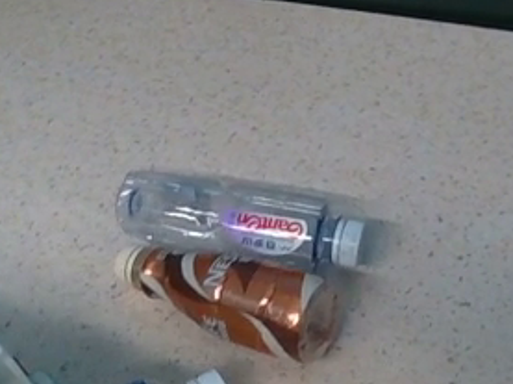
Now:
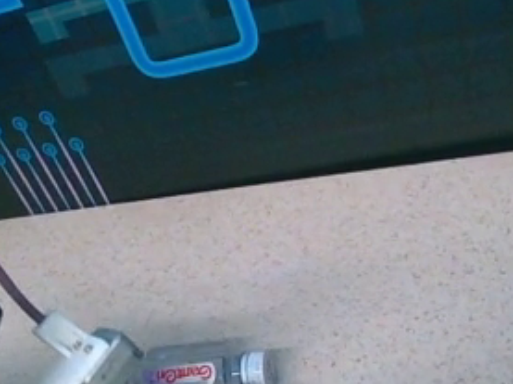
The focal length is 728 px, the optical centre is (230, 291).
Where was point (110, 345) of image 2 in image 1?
moved
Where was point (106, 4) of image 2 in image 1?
out of view
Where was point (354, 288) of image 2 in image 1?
[472, 172]
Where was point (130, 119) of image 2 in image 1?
out of view
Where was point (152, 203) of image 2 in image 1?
[252, 2]
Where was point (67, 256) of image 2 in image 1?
[143, 42]
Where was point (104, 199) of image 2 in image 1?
out of view
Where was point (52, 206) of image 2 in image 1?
out of view
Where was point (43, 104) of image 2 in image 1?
out of view
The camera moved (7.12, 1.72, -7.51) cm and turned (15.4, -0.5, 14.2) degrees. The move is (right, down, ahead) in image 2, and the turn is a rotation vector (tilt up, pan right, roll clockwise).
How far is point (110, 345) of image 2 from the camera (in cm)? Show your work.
Match in image 1: it moved, so can't triangulate
Depth: about 44.7 cm
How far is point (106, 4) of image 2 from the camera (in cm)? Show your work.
Match in image 1: out of view, so can't triangulate
Depth: about 68.6 cm
